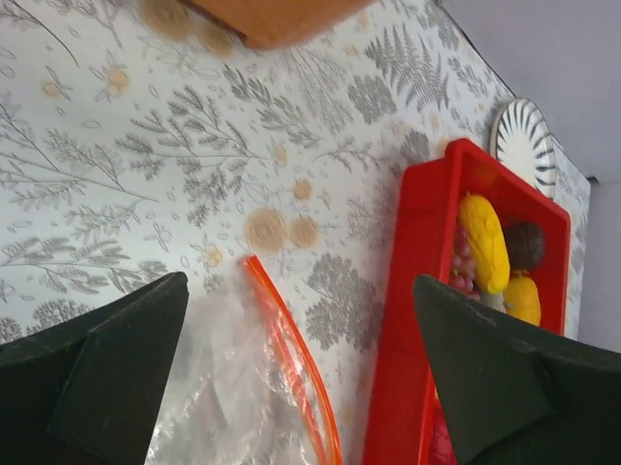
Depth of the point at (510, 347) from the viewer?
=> 80 mm
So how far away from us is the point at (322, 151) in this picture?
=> 371 mm
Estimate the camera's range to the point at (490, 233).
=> 454 mm
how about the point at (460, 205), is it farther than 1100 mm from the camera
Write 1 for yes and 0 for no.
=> 0
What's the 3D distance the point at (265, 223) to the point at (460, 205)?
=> 265 mm
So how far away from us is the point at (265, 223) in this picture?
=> 329 mm
